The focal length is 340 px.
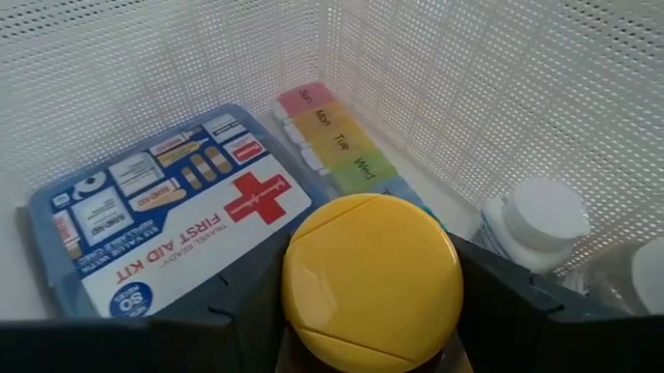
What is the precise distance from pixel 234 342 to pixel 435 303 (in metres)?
0.045

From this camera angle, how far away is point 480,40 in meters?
0.208

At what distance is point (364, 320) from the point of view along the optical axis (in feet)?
0.255

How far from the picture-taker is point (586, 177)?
19.1cm

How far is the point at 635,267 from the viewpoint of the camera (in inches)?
5.75

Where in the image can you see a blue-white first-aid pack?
(177,207)

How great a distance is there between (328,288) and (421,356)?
0.085 ft

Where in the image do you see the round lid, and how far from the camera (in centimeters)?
[448, 281], 8.1 centimeters

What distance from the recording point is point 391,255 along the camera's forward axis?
0.084 metres

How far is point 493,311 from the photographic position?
75 millimetres

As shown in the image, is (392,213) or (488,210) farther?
(488,210)

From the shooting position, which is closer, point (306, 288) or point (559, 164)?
point (306, 288)

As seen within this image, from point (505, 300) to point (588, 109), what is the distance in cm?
15.8

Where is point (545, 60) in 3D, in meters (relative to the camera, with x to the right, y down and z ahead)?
(0.113, -0.070, 0.183)

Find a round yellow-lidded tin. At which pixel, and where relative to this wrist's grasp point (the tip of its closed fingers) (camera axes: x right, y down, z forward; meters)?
(375,275), offset (-0.002, 0.003, -0.027)

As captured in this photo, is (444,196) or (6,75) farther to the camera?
(444,196)

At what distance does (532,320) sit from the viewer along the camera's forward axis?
0.062m

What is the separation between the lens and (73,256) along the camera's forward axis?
20.2 cm

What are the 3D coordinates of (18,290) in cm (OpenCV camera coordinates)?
(-18.4, 5.9, 19.2)

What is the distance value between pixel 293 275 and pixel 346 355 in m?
0.022

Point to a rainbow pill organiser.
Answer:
[337, 139]
